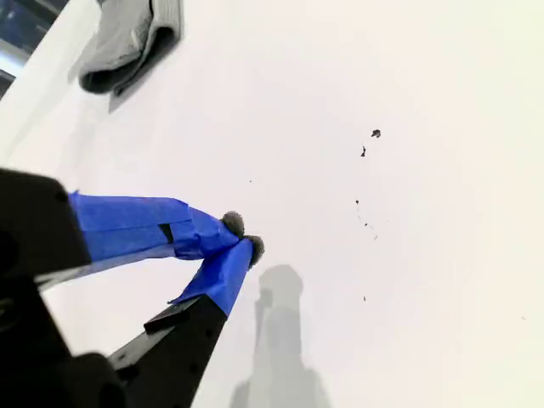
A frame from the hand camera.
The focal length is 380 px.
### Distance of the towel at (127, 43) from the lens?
I'd say 0.300 metres.

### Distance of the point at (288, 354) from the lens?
I'd say 0.134 metres.

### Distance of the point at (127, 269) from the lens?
I'd say 0.208 metres.

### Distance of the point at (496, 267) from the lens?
I'd say 0.104 metres.

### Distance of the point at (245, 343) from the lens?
I'd say 0.148 metres.

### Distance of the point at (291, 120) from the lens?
I'd say 0.175 metres.

